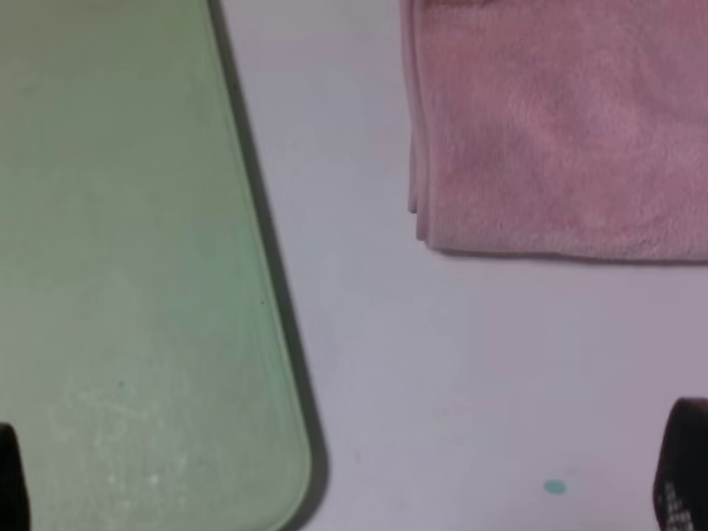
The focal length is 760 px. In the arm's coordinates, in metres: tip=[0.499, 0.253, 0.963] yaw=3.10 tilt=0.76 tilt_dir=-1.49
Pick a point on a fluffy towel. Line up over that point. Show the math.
Fluffy towel: at (559, 88)
Going straight down, the gripper lands at: (378, 525)
Offset right in the picture ≈ 0.092 m
Offset up in the picture ≈ 0.192 m
Picture right, in the arm's axes = (cos(yaw), sin(yaw)) = (cos(3.10), sin(3.10)) = (-0.999, 0.042)
Picture up, in the arm's axes = (-sin(yaw), cos(yaw)) = (-0.042, -0.999)
Move = offset right × picture right + offset up × picture up = 0.092 × (-0.999, 0.042) + 0.192 × (-0.042, -0.999) = (-0.100, -0.188) m
Goal = tip + move = (0.499, 0.253) + (-0.100, -0.188) = (0.399, 0.065) m
Distance to move = √((-0.100)² + (-0.188)²) = 0.213 m
Lined up already (within 0.02 m)? 0.213 ≥ 0.02, so no
